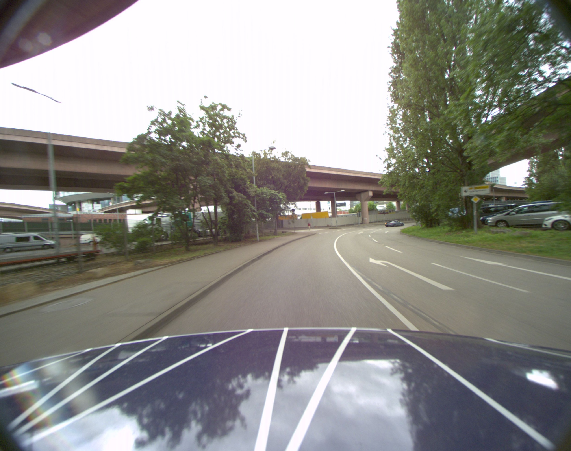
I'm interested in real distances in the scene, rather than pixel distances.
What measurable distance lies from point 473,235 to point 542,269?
9349mm

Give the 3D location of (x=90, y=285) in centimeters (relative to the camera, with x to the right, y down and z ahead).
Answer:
(-586, 174, 599)

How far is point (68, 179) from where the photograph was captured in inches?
1566

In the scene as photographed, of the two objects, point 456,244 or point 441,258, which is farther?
point 456,244

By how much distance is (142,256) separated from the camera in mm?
11708

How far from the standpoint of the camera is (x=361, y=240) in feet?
57.5

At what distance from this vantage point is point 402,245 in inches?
541

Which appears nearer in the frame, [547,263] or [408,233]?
[547,263]

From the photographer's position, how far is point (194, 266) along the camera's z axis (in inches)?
323

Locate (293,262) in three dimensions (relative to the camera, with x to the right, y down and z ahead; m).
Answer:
(0.30, 1.54, 8.92)

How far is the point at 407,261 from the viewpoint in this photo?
28.1 ft

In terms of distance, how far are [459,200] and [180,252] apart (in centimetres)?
2146

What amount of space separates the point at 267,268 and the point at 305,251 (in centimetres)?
481

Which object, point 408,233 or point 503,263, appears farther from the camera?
point 408,233

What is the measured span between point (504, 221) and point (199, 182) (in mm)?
22688

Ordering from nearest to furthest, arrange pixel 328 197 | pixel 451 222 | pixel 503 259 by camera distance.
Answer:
pixel 503 259 → pixel 451 222 → pixel 328 197

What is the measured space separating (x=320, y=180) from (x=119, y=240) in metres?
45.2

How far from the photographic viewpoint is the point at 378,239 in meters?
18.5

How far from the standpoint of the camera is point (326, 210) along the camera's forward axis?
202 ft

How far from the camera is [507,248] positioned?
9376mm

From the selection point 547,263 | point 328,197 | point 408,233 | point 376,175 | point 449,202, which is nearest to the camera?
point 547,263

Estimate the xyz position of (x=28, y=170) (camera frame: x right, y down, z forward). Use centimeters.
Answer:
(-3662, -816, 2841)

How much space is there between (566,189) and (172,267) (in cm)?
1709
